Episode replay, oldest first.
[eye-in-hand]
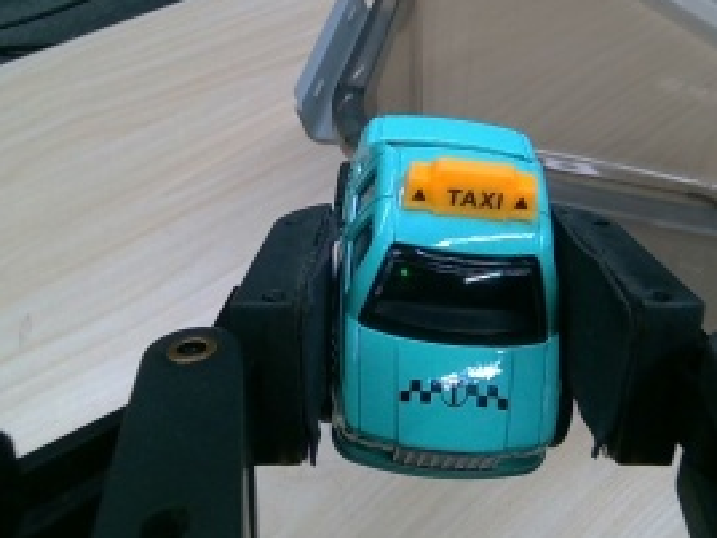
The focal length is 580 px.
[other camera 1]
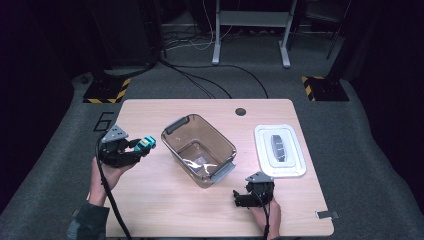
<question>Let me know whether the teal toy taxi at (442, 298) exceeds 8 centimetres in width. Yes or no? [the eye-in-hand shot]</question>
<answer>No</answer>
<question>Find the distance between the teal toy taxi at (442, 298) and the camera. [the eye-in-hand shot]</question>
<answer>~8.9 centimetres</answer>
